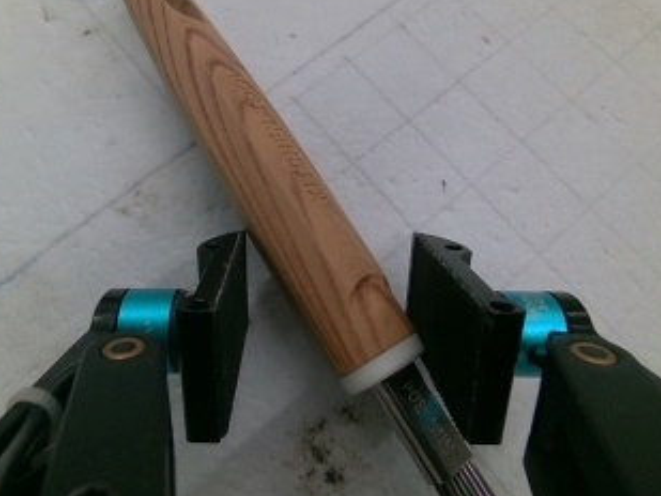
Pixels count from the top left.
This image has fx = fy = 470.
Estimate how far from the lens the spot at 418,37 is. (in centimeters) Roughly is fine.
about 13 cm
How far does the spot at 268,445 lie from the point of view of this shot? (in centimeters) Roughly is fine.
about 10 cm
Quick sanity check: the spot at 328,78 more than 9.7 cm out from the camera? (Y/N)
Y
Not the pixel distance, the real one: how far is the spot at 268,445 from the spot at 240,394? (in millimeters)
about 12 mm
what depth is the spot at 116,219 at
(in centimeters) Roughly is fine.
about 11 cm
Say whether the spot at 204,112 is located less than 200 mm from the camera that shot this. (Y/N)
Y
